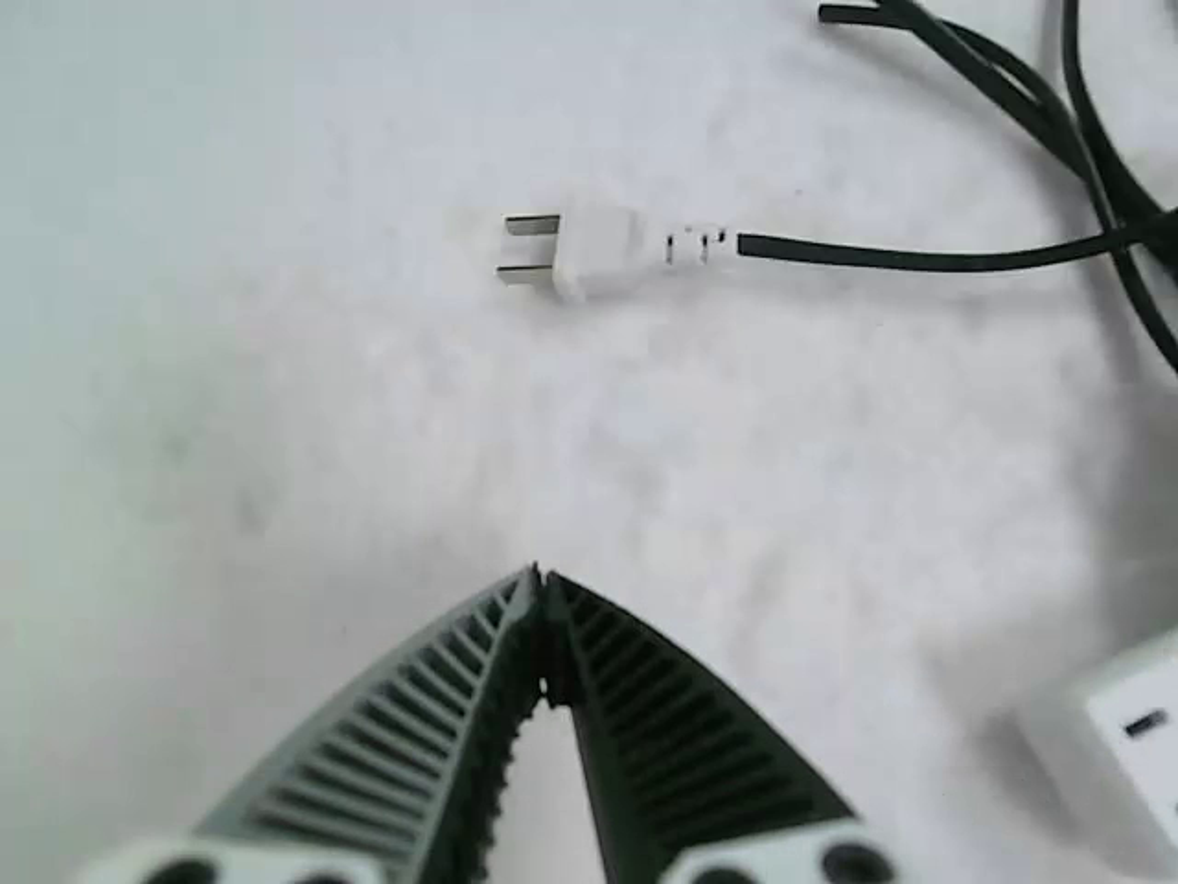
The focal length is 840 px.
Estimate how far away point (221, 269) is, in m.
0.181
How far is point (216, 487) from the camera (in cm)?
16.7
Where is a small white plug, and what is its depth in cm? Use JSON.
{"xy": [586, 249], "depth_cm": 15.9}
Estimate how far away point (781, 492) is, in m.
0.151
